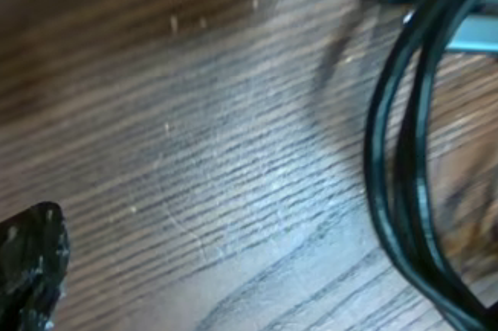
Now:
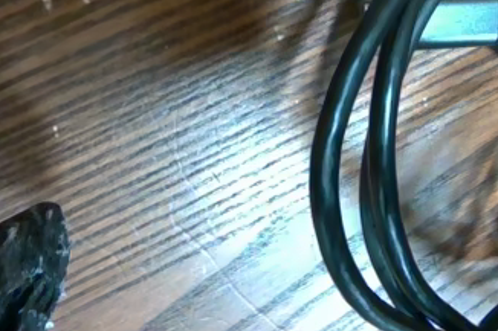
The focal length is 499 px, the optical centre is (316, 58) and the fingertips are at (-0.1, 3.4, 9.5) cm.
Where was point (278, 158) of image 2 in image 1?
[337, 161]
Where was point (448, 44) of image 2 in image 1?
[468, 50]
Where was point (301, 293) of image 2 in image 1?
[348, 283]
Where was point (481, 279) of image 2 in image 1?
[483, 274]
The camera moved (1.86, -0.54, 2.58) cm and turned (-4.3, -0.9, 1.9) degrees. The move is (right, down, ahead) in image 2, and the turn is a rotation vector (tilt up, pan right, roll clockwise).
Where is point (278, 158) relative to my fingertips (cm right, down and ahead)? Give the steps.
Same point in image 1: (337, 161)
Lens distortion: small
With the camera's turn undone = (337, 161) rotated by (4.3, 0.9, -1.9) degrees = (347, 122)
Disparity in x = 347 − 278 = 69 px
Pixels from centre = 347 − 316 = 31 px
Depth = (focal length × move right − pixels from centre × move ahead) ÷ disparity = (499 × 1.86 − 31 × 2.58) ÷ 69 = (928.14 − 79.98) ÷ 69 = 848.16 ÷ 69 = 12.3 cm
Right of the camera = (x − centre x) × depth ÷ focal length = (278 − 316) × 12.3 ÷ 499 = -0.9 cm
Down from the camera = (y − centre y) × depth ÷ focal length = (158 − 58) × 12.3 ÷ 499 = 2.5 cm
From the fingertips = (right, down, depth) − fingertips = (-0.9, 2.5, 12.3) − (-0.1, 3.4, 9.5) = (-0.8, -0.9, 2.8) cm
Would the fingertips close on that exact spot? no
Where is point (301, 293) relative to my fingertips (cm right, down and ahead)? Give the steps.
Same point in image 1: (348, 283)
Lens distortion: small
With the camera's turn undone = (348, 283) rotated by (4.3, 0.9, -1.9) degrees = (361, 238)
Disparity in x = 361 − 301 = 60 px
Pixels from centre = 361 − 316 = 45 px
Depth = (focal length × move right − pixels from centre × move ahead) ÷ disparity = (499 × 1.86 − 45 × 2.58) ÷ 60 = (928.14 − 116.1) ÷ 60 = 812.04 ÷ 60 = 13.5 cm
Right of the camera = (x − centre x) × depth ÷ focal length = (301 − 316) × 13.5 ÷ 499 = -0.4 cm
Down from the camera = (y − centre y) × depth ÷ focal length = (293 − 58) × 13.5 ÷ 499 = 6.4 cm
From the fingertips = (right, down, depth) − fingertips = (-0.4, 6.4, 13.5) − (-0.1, 3.4, 9.5) = (-0.3, 3.0, 4.0) cm
Would the fingertips close on that exact spot? no
